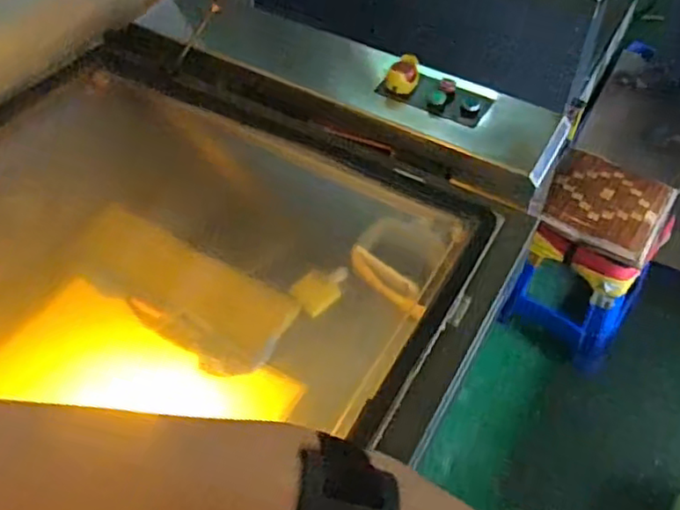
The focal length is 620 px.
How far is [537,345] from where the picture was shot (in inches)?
70.97

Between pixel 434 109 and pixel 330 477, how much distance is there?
2.795ft

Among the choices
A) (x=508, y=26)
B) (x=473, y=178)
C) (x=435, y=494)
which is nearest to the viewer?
(x=435, y=494)

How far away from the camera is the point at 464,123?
3.189ft

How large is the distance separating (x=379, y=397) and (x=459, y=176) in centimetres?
41.5

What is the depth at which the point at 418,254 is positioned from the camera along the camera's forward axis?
1.104 meters

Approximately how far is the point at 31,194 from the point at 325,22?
96.3 cm

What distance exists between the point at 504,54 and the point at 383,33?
0.360 metres

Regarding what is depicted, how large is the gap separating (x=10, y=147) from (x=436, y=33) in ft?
3.512

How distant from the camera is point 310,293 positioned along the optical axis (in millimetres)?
1130

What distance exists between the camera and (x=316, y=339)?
1.084 m

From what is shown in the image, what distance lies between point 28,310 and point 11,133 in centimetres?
31.5

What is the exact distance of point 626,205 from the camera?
5.018 ft

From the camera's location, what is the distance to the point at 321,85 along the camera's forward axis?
185.4 centimetres

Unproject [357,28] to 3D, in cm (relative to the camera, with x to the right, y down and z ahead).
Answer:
(5.3, -65.0, 173.2)

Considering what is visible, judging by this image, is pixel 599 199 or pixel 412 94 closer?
pixel 412 94

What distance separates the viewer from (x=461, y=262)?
847 mm

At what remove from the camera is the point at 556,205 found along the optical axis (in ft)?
5.178

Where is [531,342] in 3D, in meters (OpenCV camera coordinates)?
(0.569, 0.255, 1.803)

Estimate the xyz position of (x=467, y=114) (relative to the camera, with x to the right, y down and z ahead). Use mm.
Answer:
(209, -229, 975)

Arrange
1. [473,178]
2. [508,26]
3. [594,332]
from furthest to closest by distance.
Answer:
1. [594,332]
2. [508,26]
3. [473,178]

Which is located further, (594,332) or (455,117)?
(594,332)

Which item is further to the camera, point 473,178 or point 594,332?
point 594,332
